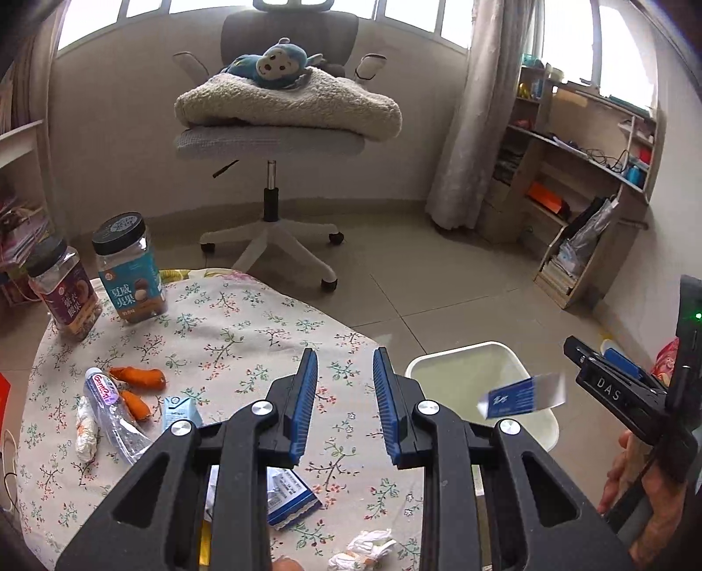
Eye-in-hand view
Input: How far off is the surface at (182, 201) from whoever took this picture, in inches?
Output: I'd say 40.9 inches.
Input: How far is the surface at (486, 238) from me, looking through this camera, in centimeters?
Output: I'd estimate 144.1 centimeters.
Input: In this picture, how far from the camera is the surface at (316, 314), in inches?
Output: The surface at (316, 314) sits about 19.4 inches away.
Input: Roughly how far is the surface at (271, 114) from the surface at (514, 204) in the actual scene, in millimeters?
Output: Best guess: 1416 millimeters.
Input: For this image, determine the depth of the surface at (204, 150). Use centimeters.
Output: The camera is 47.5 centimeters from the surface at (204, 150).
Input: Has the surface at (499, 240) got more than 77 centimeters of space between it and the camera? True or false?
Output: true
